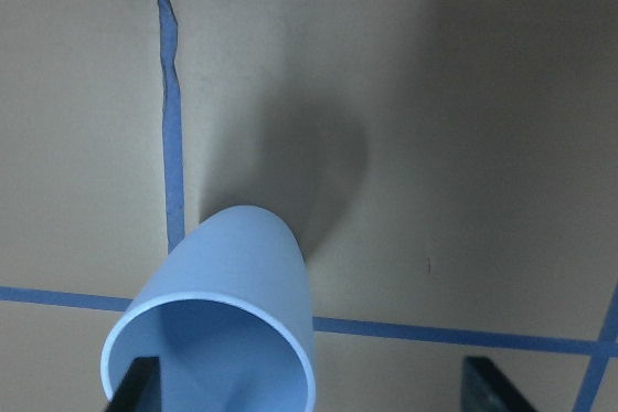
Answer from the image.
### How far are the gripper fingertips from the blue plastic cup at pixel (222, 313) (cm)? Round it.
10 centimetres

